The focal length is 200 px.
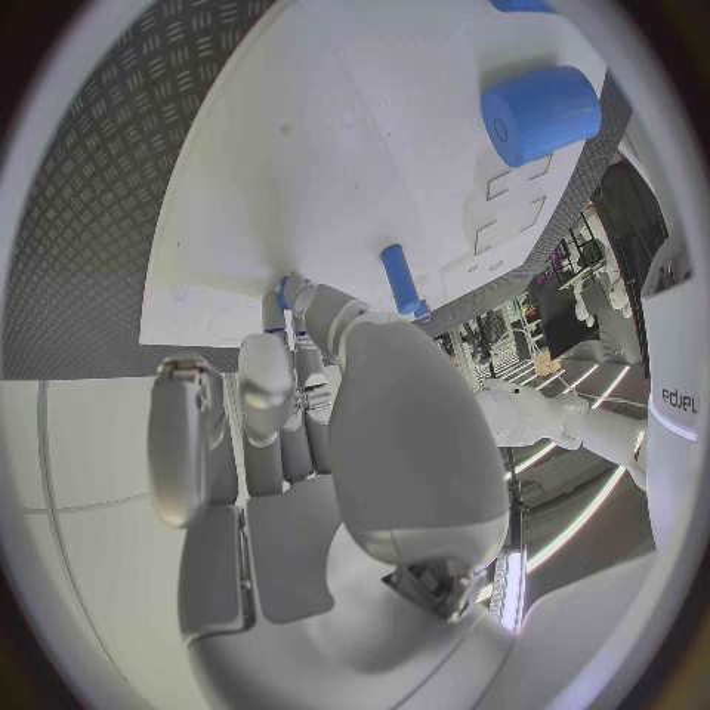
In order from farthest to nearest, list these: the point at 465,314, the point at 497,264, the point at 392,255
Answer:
1. the point at 465,314
2. the point at 497,264
3. the point at 392,255

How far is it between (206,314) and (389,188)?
0.535ft

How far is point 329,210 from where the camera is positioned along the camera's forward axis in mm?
102

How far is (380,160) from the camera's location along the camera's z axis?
0.081 meters

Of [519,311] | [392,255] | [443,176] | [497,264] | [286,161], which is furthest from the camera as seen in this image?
[519,311]

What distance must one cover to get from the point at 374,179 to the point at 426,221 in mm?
58

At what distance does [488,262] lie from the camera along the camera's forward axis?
0.210m

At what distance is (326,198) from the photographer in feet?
0.307

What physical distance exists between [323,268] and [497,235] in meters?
0.153

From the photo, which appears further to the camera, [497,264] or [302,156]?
[497,264]

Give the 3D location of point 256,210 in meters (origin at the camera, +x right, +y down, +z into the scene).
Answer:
(-0.047, -0.058, 0.086)

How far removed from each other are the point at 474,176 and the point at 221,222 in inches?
5.97

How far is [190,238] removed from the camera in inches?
3.16

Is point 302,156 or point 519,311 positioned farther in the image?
point 519,311

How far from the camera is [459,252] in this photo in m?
0.176

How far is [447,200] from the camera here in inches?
4.41

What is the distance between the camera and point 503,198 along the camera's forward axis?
0.329ft

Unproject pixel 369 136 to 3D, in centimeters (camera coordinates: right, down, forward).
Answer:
(0.9, -7.7, 6.9)

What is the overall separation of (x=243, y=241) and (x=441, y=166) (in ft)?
0.390

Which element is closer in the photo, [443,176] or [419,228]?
[443,176]

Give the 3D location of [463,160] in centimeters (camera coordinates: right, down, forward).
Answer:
(6.7, -9.0, 8.4)

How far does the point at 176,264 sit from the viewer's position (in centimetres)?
9.0

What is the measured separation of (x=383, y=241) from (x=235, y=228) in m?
0.101
